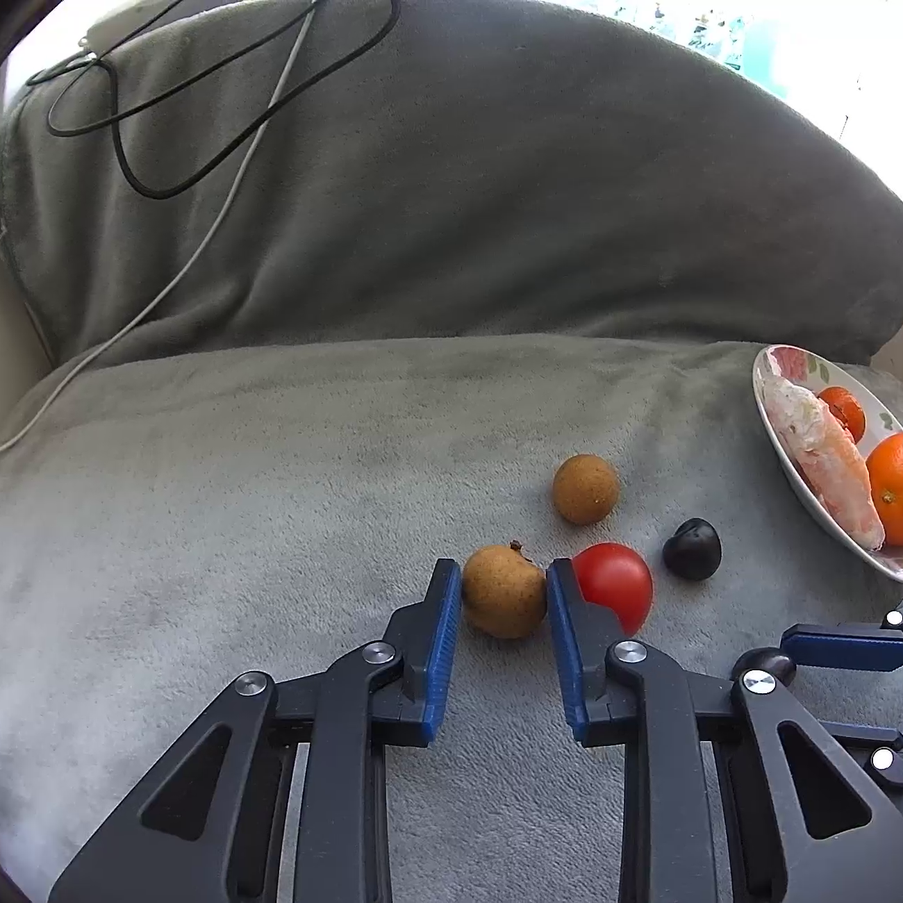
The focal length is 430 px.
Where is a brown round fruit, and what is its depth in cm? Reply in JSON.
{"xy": [503, 597], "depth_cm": 11.8}
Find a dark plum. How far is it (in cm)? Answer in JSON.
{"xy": [691, 548], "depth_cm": 14.6}
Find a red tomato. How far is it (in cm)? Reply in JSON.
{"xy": [614, 580], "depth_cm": 12.3}
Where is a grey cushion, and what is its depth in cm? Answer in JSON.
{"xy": [478, 208], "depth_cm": 19.9}
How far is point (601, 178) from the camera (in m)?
0.196
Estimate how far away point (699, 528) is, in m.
0.150
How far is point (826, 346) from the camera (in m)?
0.333
